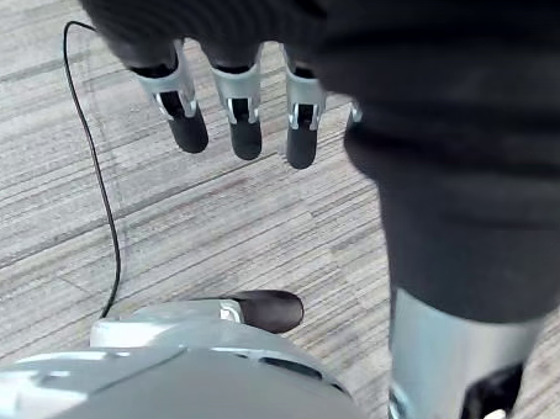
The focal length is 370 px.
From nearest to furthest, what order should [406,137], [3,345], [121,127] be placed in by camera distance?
1. [406,137]
2. [3,345]
3. [121,127]

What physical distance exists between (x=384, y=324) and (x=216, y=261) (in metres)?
0.287

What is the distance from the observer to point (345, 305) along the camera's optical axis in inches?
23.23

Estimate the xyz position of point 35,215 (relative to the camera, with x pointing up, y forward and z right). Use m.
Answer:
(-0.009, 0.573, -0.365)

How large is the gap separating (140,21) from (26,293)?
600 millimetres

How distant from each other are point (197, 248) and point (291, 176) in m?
0.197

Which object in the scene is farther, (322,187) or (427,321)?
(322,187)

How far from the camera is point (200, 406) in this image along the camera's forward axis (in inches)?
3.91

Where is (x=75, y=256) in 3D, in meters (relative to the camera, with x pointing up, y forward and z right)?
(-0.071, 0.563, -0.301)

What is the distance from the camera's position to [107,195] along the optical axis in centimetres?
59.7

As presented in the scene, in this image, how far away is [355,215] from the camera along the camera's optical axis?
2.089ft

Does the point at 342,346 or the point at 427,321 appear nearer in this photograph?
the point at 427,321

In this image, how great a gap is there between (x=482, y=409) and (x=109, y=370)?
0.338 ft

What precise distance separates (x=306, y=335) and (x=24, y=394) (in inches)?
19.80

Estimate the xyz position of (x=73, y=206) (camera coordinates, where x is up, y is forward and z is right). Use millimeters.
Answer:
(4, 584, -315)

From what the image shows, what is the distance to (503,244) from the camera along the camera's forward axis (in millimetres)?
54

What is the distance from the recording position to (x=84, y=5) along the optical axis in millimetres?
67

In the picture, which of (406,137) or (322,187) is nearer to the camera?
(406,137)

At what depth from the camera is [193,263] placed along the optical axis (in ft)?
1.905

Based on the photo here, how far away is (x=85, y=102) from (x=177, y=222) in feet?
0.839

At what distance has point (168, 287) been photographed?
0.566 m

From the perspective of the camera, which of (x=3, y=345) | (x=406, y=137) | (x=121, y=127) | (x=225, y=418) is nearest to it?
(x=406, y=137)

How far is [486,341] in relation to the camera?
6.6cm
